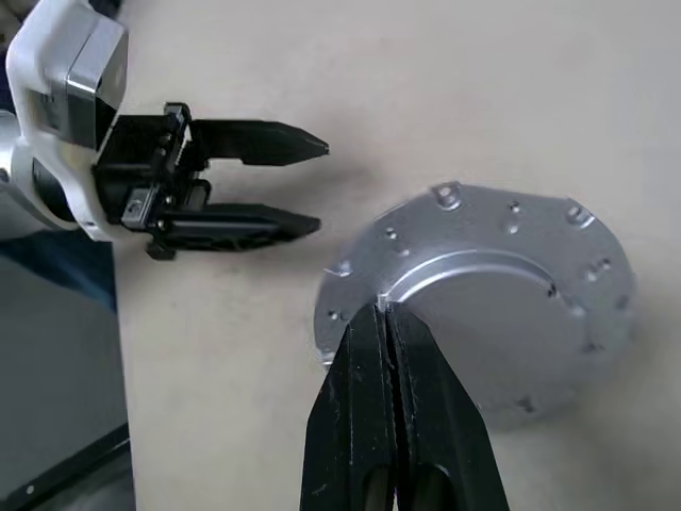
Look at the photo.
Please identify which of the lid at <491, 308> and the spot at <310, 225> is nearest the camera. Answer in JSON.
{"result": "lid at <491, 308>"}

Say the depth of the spot at <413, 379>. Measure in millimeters. Answer in JSON.
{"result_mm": 70}

Give me the range from the camera to the spot at <419, 279>. Measure in millimeters. Answer in JSON.
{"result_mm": 100}

